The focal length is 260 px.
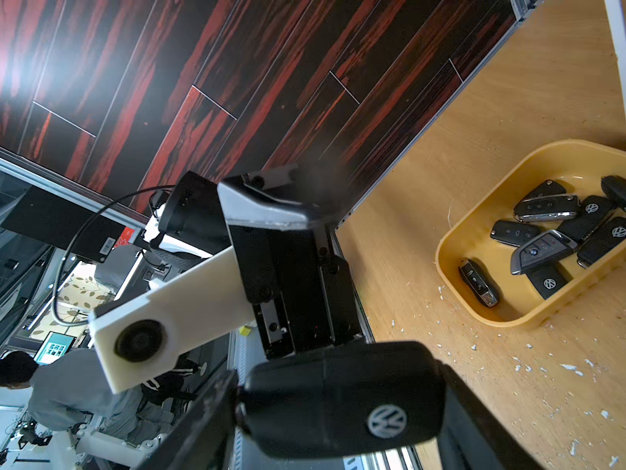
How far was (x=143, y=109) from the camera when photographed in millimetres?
614

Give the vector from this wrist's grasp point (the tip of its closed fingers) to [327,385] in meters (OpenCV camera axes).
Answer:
(-0.001, -0.008, -0.018)

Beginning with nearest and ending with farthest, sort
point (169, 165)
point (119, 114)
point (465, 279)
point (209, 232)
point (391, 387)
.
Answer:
point (391, 387)
point (209, 232)
point (465, 279)
point (119, 114)
point (169, 165)

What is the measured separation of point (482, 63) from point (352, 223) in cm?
49.8

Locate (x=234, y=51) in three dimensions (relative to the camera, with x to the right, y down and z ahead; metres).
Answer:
(-0.171, -0.377, 0.585)

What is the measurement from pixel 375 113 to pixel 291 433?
2.456 feet

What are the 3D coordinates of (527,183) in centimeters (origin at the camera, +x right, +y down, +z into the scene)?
(33.1, -7.4, 38.8)

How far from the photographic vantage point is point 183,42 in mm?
562

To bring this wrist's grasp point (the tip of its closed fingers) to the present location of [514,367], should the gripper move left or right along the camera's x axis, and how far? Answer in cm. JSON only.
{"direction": "right", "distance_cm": 26.0}

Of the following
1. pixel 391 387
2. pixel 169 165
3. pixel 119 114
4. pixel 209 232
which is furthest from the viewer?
pixel 169 165

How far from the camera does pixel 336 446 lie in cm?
8.0

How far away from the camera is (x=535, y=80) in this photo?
0.486 m

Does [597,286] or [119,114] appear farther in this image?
[119,114]

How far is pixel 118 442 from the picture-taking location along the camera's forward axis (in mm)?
1942

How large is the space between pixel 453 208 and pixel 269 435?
529 millimetres

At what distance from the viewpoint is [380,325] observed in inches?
20.78

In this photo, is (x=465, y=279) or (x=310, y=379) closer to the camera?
(x=310, y=379)

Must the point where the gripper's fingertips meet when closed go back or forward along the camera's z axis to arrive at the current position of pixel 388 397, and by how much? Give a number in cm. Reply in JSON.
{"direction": "back", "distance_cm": 1.8}

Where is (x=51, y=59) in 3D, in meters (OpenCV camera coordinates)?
(-0.520, -0.326, 0.548)

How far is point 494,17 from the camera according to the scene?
625mm

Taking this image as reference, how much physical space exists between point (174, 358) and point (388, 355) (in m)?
0.110

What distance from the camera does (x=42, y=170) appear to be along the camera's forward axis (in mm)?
646

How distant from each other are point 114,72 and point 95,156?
193mm

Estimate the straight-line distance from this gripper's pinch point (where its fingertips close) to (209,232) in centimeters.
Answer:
16.3

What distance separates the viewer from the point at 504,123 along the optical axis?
0.501 meters

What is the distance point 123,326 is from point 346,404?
0.104 metres

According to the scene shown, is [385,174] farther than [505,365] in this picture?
Yes
